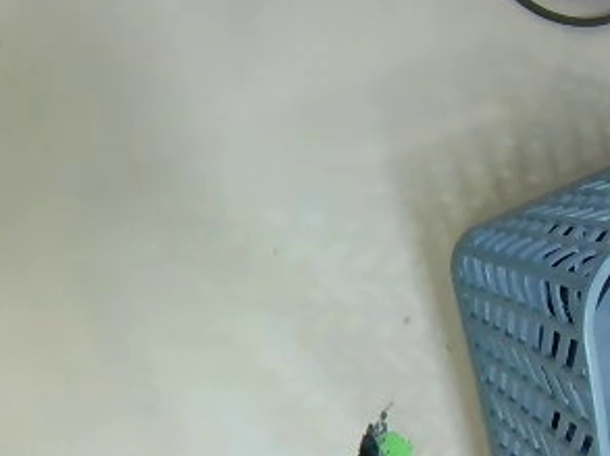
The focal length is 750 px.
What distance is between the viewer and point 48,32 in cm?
29.2

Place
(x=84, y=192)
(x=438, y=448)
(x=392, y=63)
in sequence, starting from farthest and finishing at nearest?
(x=438, y=448) → (x=392, y=63) → (x=84, y=192)

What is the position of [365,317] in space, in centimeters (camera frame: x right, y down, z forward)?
(2.8, 4.0, 34.0)

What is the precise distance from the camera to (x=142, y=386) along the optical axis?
0.319 meters

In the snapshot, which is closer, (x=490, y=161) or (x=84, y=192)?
(x=84, y=192)

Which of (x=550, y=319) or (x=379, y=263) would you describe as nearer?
(x=550, y=319)

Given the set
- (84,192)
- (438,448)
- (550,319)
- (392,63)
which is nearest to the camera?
(550,319)

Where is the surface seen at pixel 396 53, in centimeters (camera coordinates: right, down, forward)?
(4.2, -7.7, 33.0)

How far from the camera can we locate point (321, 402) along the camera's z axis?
0.340 metres

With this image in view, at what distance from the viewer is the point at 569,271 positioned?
239mm

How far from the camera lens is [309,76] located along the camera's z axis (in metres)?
0.321

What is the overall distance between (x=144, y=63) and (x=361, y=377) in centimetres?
17.0

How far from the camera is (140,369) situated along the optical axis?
0.318m

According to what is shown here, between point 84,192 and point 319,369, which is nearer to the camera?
point 84,192

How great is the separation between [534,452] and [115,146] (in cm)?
21.7

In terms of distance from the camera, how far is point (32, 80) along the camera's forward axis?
293 millimetres

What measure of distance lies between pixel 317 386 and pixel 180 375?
6.3 centimetres

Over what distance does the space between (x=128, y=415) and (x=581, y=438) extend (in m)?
0.191

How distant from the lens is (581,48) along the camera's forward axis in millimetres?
353

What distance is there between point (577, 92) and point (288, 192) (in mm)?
156

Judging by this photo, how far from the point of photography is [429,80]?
0.335m

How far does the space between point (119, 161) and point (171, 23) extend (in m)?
0.062

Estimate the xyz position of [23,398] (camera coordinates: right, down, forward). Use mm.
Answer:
(-121, 75, 307)
